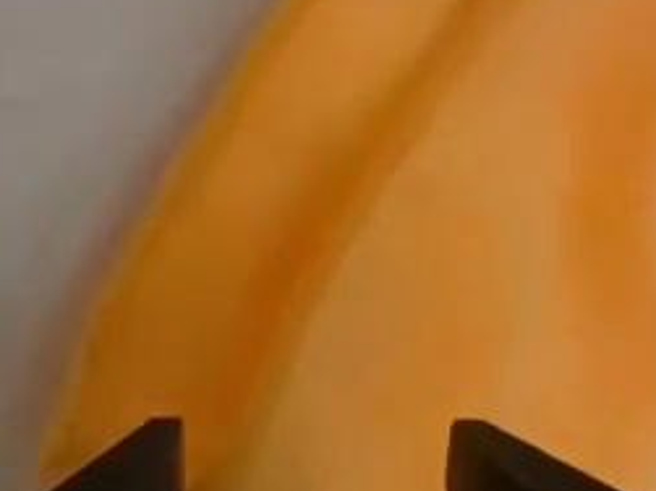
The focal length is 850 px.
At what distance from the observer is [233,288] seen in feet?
0.410

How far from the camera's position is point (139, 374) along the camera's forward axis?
11.6 cm

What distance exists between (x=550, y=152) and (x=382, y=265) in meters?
0.047

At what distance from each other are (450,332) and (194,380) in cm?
5.1

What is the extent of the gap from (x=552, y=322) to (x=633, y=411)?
36 mm

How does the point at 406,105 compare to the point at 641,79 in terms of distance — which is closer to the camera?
the point at 406,105

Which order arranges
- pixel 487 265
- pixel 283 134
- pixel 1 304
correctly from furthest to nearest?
pixel 487 265, pixel 283 134, pixel 1 304

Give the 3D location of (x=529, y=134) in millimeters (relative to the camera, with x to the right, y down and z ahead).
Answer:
(37, -20, 162)

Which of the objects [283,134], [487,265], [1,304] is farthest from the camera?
[487,265]

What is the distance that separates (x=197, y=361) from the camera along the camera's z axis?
4.77 inches

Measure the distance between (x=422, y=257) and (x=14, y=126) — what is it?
0.070 metres

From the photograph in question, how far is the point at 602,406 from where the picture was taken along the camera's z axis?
0.591ft

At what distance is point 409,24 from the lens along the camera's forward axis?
14.6 cm

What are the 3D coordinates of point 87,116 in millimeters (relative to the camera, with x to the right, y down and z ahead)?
(-32, -17, 112)

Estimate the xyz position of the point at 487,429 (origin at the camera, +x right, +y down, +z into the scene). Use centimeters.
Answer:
(1.9, 2.2, 10.1)

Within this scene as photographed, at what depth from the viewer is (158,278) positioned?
0.387 feet

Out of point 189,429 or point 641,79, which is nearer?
point 189,429

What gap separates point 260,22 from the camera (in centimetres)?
12.9

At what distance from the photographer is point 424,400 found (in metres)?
0.148

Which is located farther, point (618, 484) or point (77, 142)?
point (618, 484)

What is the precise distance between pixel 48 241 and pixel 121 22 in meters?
0.031

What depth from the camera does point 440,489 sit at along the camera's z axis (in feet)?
0.498
